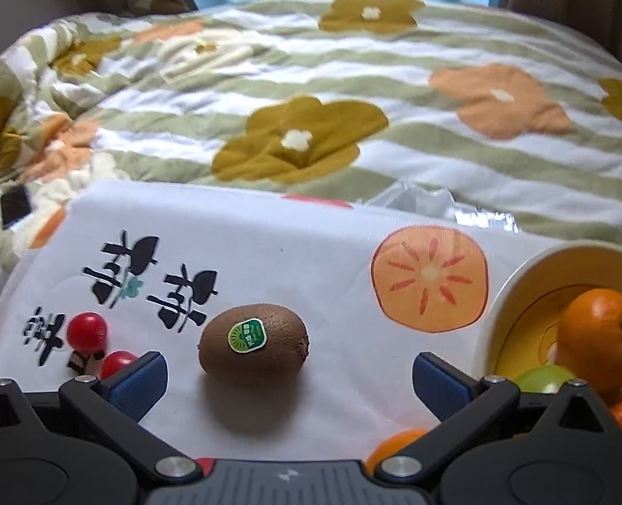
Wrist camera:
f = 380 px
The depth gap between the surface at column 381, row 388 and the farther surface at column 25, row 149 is 50.1 cm.
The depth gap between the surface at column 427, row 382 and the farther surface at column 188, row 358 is 11.5 cm.
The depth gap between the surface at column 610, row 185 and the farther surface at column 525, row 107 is 12.2 cm.
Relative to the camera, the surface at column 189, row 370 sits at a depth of 22.9 cm.
